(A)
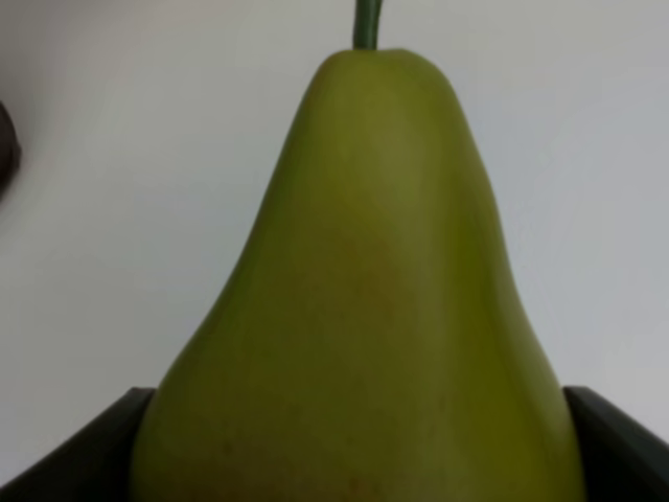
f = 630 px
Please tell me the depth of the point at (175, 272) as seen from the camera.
259 mm
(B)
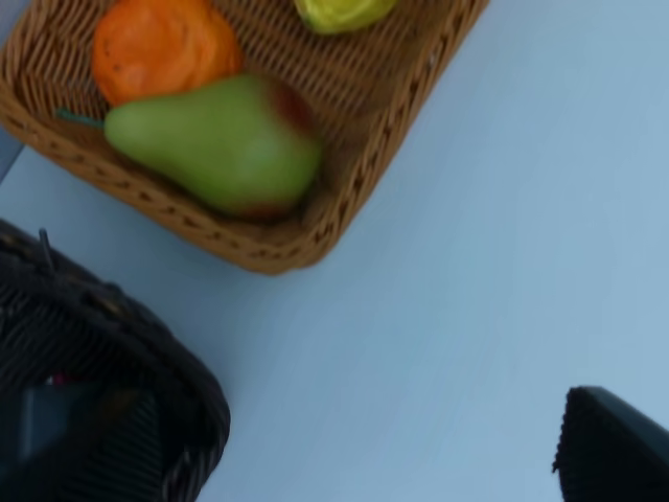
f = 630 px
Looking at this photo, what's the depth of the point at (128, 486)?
102 mm
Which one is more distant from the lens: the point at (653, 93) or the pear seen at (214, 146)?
the point at (653, 93)
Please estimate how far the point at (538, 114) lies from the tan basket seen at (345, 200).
134 mm
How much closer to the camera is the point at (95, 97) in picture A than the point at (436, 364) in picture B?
78 mm
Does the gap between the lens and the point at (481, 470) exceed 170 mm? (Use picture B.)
yes
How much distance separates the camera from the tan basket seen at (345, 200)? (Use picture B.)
290 mm
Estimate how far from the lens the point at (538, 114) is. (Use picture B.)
353 mm
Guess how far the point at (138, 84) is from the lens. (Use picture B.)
324 mm
